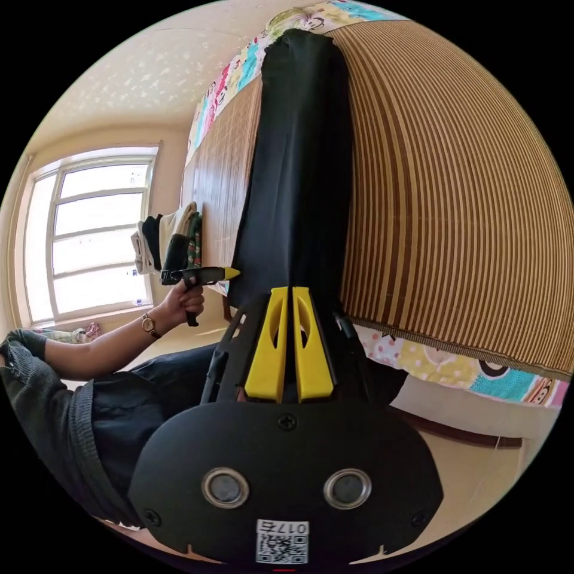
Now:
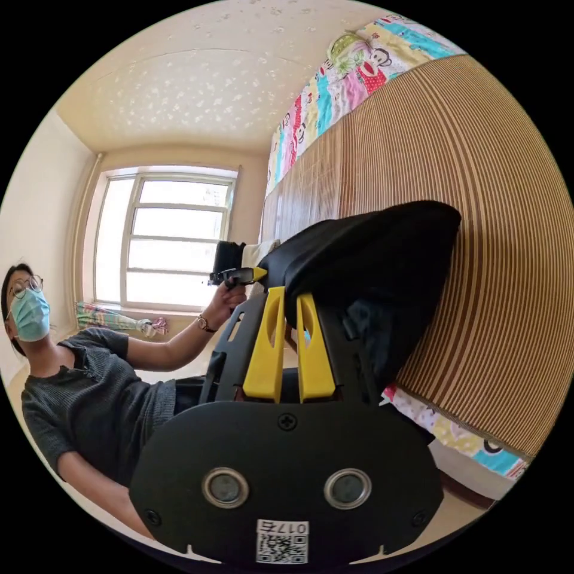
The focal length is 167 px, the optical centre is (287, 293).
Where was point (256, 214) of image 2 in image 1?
[177, 189]
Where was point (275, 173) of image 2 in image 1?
[194, 141]
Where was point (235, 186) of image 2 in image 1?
[155, 162]
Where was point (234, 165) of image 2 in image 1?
[154, 141]
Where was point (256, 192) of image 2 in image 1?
[177, 166]
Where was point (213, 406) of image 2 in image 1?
on the gripper
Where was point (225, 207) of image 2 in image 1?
[145, 187]
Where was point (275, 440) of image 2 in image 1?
on the gripper
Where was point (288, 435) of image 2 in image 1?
on the gripper
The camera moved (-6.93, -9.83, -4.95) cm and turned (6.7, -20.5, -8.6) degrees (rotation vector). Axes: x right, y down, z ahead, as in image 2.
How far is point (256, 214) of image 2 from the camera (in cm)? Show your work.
Same point in image 1: (177, 189)
Lens distortion: too large to triangulate
Estimated depth ≈ 162.5 cm
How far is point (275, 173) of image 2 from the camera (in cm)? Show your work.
Same point in image 1: (194, 141)
Lens distortion: too large to triangulate
Estimated depth ≈ 102.0 cm
